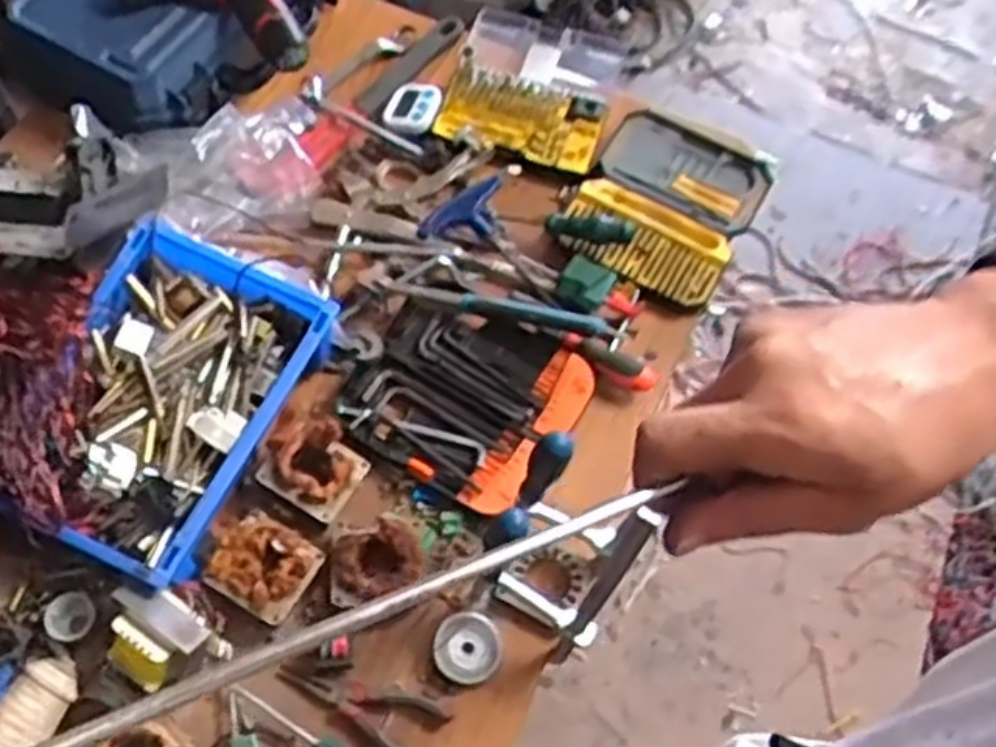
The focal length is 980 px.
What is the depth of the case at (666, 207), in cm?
113.0
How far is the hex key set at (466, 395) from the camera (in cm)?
99.0
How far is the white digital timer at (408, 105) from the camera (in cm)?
116.6
